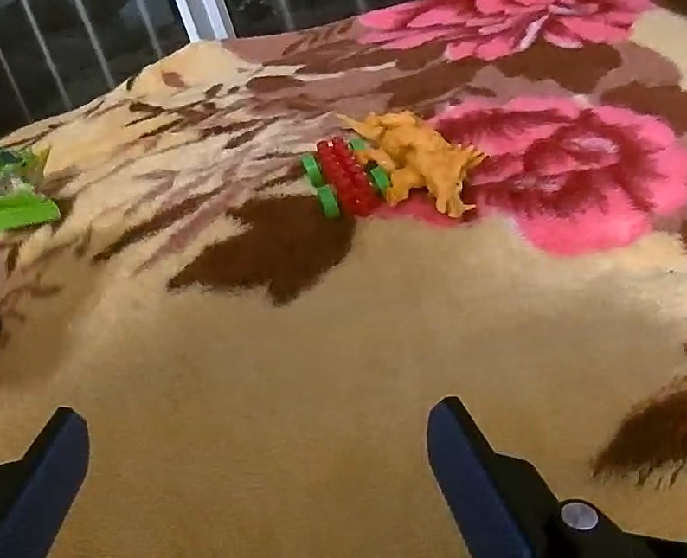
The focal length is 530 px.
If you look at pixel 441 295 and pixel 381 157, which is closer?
pixel 441 295

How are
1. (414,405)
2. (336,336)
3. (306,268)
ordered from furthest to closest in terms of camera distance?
(306,268) > (336,336) > (414,405)

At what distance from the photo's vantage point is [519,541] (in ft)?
0.24

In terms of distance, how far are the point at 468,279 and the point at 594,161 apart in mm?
121

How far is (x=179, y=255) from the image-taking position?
0.30 metres

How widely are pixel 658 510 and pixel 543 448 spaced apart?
3.9cm

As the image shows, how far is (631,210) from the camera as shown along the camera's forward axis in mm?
240

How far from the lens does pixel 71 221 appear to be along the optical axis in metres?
0.36

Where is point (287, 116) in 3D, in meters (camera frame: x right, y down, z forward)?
(-0.044, -0.134, 0.422)

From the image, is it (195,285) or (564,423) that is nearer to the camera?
(564,423)

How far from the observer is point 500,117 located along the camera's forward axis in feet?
1.09

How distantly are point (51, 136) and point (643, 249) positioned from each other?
0.62 meters

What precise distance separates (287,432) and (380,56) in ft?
1.37

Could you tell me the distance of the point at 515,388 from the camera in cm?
16.3

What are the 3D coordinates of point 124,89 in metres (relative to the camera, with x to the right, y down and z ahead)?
(-0.276, -0.247, 0.614)

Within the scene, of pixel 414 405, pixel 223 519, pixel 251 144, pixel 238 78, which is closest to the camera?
pixel 223 519

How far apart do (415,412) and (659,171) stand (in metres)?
0.21

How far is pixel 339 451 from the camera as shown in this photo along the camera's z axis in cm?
15.4

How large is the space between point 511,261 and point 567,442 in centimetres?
11.1

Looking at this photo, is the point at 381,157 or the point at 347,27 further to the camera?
the point at 347,27

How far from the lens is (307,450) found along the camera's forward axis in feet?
0.51

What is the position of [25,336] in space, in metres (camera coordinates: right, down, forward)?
(-0.180, 0.034, 0.264)

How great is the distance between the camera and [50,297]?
0.968 ft
